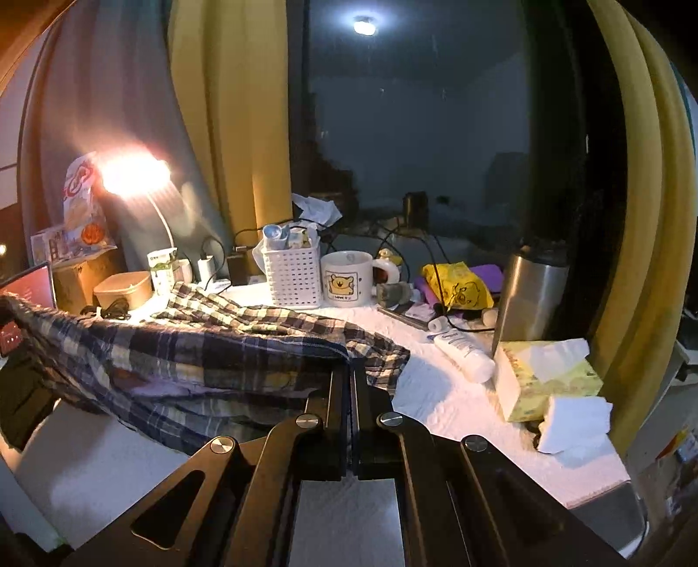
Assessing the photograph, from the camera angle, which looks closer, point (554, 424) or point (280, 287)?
point (554, 424)

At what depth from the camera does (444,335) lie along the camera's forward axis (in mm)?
359

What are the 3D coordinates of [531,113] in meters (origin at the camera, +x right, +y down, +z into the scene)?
(0.577, -0.575, 0.536)

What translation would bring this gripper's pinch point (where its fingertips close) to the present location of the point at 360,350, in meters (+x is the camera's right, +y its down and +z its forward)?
(0.016, 0.028, 0.196)

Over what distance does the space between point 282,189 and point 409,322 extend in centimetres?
33.0

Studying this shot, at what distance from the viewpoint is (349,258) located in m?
0.509

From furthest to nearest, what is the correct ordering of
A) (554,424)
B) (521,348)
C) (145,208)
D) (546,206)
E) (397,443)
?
(546,206) → (145,208) → (521,348) → (554,424) → (397,443)

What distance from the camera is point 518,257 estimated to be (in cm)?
26.1

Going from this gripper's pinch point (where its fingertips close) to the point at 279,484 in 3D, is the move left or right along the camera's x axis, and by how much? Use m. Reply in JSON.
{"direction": "left", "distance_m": 0.017}

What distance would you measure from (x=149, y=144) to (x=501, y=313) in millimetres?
654

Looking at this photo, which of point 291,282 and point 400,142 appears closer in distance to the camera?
point 291,282

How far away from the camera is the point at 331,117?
488 millimetres

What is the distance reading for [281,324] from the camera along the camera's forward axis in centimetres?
38.9

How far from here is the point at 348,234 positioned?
1.850ft

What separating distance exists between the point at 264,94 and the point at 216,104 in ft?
0.406

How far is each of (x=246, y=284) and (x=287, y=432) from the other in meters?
0.501

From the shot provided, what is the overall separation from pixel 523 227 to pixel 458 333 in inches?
22.55

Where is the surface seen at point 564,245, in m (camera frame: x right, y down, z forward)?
(0.254, -0.061, 0.232)

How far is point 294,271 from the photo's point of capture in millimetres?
453

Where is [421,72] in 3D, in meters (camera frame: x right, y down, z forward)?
(0.187, -0.566, 0.476)

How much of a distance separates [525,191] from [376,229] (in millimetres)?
521

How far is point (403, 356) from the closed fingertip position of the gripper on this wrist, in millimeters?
208

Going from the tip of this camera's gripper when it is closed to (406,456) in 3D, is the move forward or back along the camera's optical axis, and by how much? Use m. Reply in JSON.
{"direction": "back", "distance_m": 0.068}

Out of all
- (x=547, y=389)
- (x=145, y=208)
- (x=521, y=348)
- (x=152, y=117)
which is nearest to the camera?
(x=547, y=389)

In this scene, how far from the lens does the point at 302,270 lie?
45.2cm

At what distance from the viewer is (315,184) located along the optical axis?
527 mm
